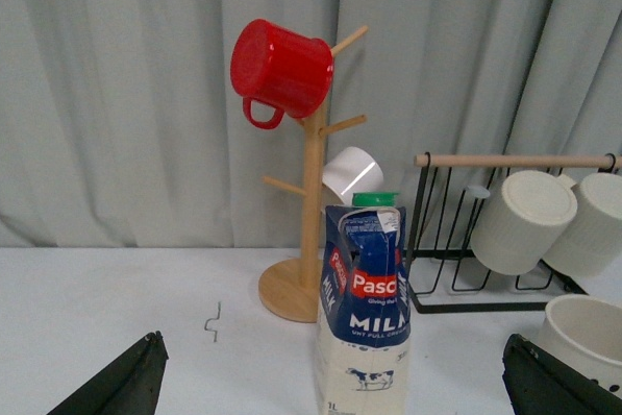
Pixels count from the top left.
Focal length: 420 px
**To move the cup to the centre of the picture, should it be slid right or left?**
left

**If this shot were printed on clear film and looked at from the front, would the cup appear on the right or left of the small white mug at pixel [352, 172]?**
right

**Which of the red mug at pixel [280, 68] or the wooden mug tree could a straight wire from the camera reach using the shorter length?**
the red mug

